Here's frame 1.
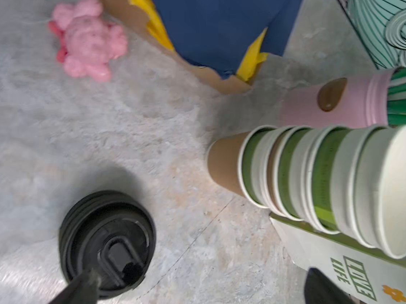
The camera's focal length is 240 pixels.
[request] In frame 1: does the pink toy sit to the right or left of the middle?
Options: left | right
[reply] left
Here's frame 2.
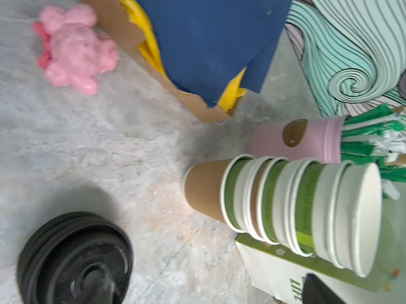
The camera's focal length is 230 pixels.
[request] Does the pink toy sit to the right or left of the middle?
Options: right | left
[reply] left
